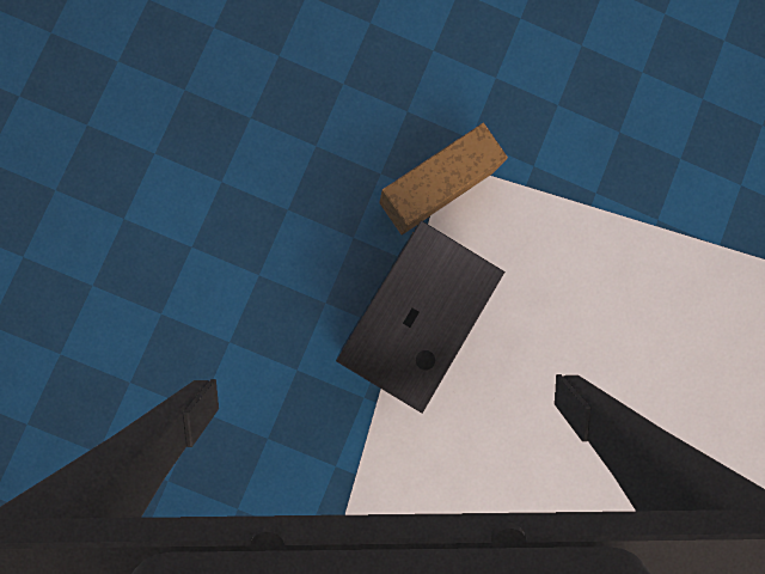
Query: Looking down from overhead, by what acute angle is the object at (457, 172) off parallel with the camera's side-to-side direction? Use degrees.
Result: 35
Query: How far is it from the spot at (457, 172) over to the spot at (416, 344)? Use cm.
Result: 11
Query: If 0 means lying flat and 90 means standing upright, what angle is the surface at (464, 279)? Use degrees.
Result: 0
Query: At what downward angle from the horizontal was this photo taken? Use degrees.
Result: 85
